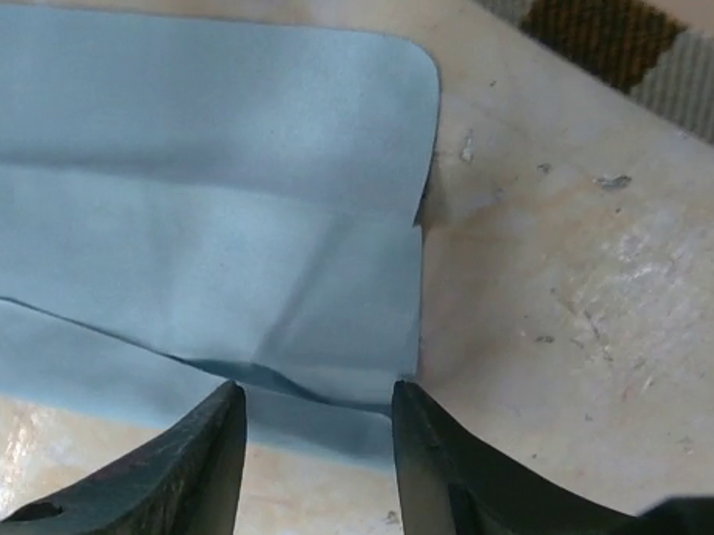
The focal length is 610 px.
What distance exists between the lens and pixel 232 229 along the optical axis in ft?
0.490

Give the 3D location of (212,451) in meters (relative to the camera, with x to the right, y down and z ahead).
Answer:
(-0.024, 0.031, 0.100)

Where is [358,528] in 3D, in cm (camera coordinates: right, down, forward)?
(0.0, 7.3, 16.5)

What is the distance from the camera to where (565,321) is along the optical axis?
14.0 centimetres

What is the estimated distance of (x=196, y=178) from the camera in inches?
5.81

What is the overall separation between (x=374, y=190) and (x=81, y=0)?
81 mm

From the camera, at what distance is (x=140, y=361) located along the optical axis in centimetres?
16.3

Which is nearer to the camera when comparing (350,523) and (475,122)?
(475,122)

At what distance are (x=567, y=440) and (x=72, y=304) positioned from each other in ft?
0.439

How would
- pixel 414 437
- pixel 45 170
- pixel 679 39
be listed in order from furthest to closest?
pixel 45 170, pixel 414 437, pixel 679 39

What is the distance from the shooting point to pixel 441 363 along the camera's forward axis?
14.8 centimetres

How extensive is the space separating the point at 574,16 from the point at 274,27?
0.252 ft

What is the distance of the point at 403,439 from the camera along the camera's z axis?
125 mm

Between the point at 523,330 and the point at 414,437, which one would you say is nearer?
the point at 414,437

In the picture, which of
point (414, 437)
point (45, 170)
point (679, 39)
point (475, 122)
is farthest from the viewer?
point (45, 170)

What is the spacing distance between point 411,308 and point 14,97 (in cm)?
11.2

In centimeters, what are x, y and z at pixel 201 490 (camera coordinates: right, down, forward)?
(-2.4, 3.4, 9.0)

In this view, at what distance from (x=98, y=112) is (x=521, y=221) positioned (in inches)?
4.07

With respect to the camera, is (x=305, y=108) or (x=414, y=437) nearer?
(x=414, y=437)

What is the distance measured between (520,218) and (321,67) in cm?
5.5

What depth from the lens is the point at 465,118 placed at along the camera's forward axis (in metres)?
0.133

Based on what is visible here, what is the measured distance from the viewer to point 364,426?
155 millimetres

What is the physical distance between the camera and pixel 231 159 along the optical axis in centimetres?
14.5
